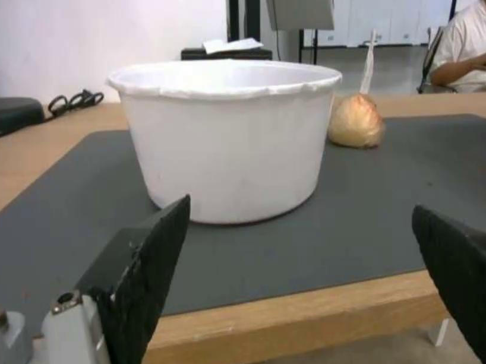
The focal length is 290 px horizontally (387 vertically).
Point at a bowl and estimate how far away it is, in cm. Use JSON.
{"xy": [228, 133], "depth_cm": 22.8}
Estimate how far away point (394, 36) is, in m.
2.89
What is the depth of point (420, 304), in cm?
21.5
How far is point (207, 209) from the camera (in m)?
0.26
